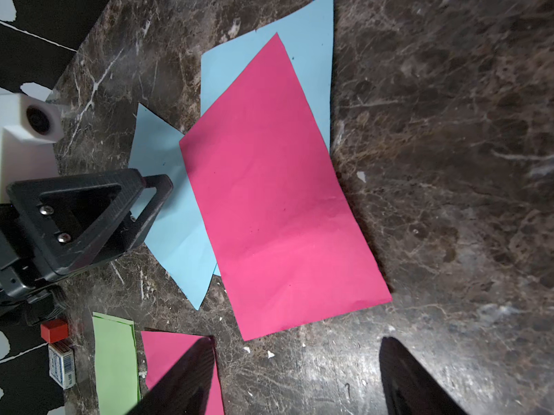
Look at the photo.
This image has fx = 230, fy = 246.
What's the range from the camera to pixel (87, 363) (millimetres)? 464 millimetres
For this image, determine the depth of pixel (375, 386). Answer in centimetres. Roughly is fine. 15 centimetres
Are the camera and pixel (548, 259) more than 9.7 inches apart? no
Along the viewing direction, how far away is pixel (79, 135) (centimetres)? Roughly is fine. 44 centimetres
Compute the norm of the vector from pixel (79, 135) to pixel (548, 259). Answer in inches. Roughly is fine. 24 inches
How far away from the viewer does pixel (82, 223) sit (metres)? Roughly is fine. 0.19 metres
